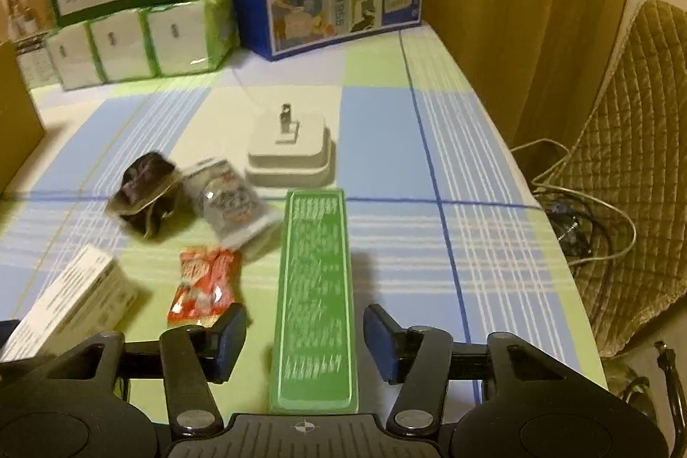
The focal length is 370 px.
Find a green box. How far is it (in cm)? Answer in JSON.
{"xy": [314, 373], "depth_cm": 10.0}
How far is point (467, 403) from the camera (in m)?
0.163
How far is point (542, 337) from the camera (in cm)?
18.3
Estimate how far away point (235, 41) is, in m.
0.454
